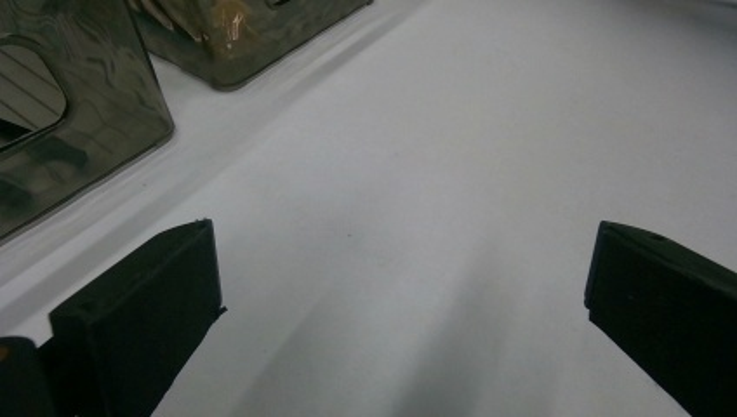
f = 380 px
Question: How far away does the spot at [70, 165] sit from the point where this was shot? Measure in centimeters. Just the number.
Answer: 13.9

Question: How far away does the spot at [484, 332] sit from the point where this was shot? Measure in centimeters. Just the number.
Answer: 13.2

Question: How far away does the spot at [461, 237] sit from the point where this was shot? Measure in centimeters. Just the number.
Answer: 15.6

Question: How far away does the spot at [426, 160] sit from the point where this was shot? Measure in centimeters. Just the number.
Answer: 18.1

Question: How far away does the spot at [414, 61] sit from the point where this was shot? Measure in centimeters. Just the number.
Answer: 23.1

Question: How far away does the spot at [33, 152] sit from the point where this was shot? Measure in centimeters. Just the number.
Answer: 12.6

